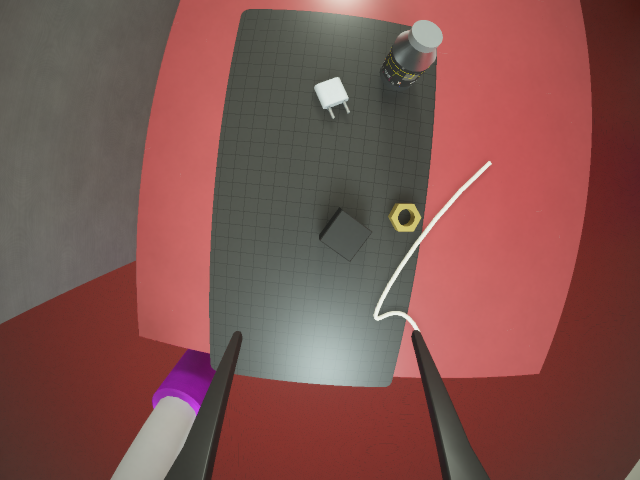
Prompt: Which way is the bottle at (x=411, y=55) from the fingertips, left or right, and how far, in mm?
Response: 81 millimetres to the right

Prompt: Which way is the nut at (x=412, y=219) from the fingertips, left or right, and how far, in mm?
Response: 104 millimetres to the right

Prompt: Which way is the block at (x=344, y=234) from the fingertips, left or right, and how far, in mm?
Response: 20 millimetres to the right

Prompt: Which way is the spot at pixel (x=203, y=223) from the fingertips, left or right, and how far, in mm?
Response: 150 millimetres to the left

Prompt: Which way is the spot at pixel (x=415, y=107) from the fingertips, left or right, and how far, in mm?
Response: 110 millimetres to the right

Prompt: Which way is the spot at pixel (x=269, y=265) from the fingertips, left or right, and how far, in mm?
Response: 67 millimetres to the left

